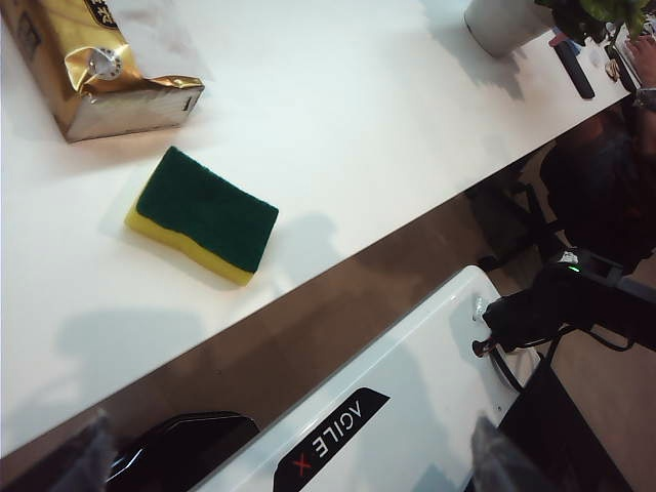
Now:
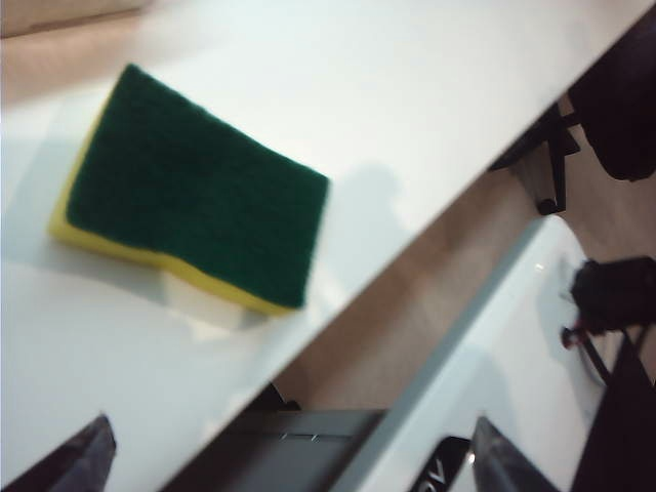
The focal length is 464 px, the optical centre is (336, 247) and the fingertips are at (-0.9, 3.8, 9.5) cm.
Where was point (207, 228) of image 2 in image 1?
[205, 224]
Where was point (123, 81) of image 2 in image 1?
[168, 153]
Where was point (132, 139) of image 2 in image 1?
[170, 179]
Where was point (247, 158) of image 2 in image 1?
[231, 195]
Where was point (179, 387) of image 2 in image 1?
[183, 314]
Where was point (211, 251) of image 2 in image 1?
[206, 236]
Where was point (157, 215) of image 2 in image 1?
[179, 215]
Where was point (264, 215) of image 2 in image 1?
[237, 223]
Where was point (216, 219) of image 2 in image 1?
[210, 221]
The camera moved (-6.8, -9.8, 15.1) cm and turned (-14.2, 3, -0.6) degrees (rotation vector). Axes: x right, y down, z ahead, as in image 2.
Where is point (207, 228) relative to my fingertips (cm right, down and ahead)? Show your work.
Match in image 1: (205, 224)
Lens distortion: small
Without the rotation = (205, 224) rotated by (14.2, -3, 0.6) degrees = (172, 102)
Shift in y = 102 − 228 = -126 px
Pixels from centre = 102 − 247 = -145 px
Depth = (focal length × move down − pixels from centre × move ahead) ÷ shift = (464 × (-9.8) − (-145) × 15.1) ÷ (-126) = (-4547.2 − (-2189.5)) ÷ (-126) = -2357.7 ÷ (-126) = 18.7 cm
Right of the camera = (x − centre x) × depth ÷ focal length = (207 − 336) × 18.7 ÷ 464 = -5.2 cm
Down from the camera = (y − centre y) × depth ÷ focal length = (228 − 247) × 18.7 ÷ 464 = -0.8 cm
Offset = (right, down, depth) − fingertips = (-5.2, -0.8, 18.7) − (-0.9, 3.8, 9.5) = (-4.3, -4.6, 9.2) cm
Between the fingers? no
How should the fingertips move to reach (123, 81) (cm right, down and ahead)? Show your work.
Match in image 1: (168, 153)
Lens distortion: small
Without the rotation = (168, 153) rotated by (14.2, -3, 0.6) degrees = (125, 18)
Shift in y = 18 − 81 = -63 px
Pixels from centre = 18 − 247 = -229 px
Depth = (focal length × move down − pixels from centre × move ahead) ÷ shift = (464 × (-9.8) − (-229) × 15.1) ÷ (-63) = (-4547.2 − (-3457.9)) ÷ (-63) = -1089.3 ÷ (-63) = 17.3 cm
Right of the camera = (x − centre x) × depth ÷ focal length = (123 − 336) × 17.3 ÷ 464 = -7.9 cm
Down from the camera = (y − centre y) × depth ÷ focal length = (81 − 247) × 17.3 ÷ 464 = -6.2 cm
Offset = (right, down, depth) − fingertips = (-7.9, -6.2, 17.3) − (-0.9, 3.8, 9.5) = (-7.0, -10.0, 7.8) cm
Between the fingers? no
